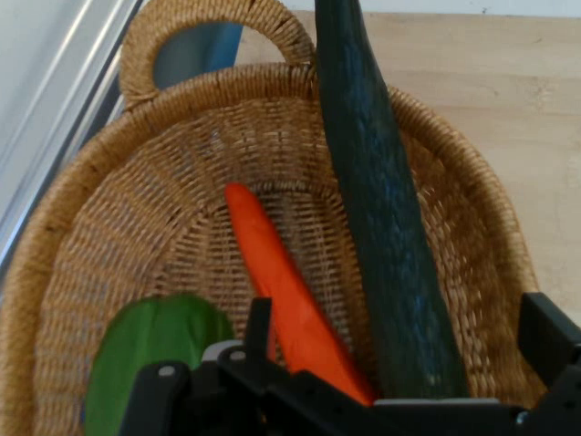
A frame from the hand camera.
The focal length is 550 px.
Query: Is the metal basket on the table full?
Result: The basket is woven from a wicker-like material, not metal, and it isn't full.
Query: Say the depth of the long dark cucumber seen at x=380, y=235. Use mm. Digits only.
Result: 249
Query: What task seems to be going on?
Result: Picking up or placing vegetables in a basket.
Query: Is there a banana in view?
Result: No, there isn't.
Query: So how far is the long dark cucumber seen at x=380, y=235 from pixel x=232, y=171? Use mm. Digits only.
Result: 138
